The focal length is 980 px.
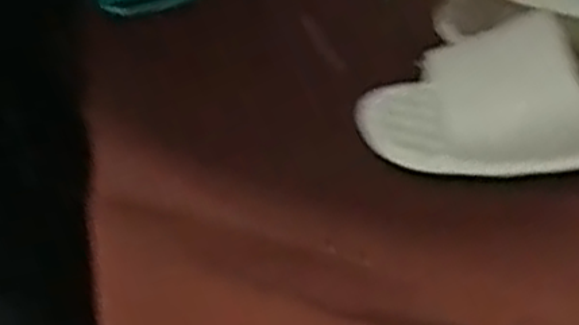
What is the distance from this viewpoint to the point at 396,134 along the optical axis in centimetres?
55.7

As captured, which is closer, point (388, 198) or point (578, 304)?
point (578, 304)

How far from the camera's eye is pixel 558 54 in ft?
1.767

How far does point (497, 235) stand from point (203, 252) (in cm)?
15.0

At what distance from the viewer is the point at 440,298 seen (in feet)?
1.534

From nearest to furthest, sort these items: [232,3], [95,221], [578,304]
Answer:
1. [578,304]
2. [95,221]
3. [232,3]

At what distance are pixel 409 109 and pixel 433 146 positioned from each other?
0.099 ft

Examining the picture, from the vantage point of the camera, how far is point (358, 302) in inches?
18.62

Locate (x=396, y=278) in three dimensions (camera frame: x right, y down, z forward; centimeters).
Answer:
(5.2, 5.7, 48.2)

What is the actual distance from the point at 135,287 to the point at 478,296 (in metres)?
0.166

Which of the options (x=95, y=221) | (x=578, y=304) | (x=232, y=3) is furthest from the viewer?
(x=232, y=3)

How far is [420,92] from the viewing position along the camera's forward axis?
58.1 centimetres

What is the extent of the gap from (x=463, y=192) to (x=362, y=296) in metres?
0.098

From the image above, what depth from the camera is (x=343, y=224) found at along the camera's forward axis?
0.525m

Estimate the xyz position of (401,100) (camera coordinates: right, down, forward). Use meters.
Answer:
(0.066, -0.036, 0.578)

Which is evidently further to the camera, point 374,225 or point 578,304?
point 374,225

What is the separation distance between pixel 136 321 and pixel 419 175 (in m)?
0.178

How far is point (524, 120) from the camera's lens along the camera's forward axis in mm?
539

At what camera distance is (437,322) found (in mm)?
455

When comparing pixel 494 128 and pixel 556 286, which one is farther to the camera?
pixel 494 128

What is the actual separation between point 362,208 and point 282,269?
7.1 centimetres

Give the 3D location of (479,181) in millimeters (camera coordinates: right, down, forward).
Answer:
(105, 10, 540)

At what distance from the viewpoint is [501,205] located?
0.522 metres
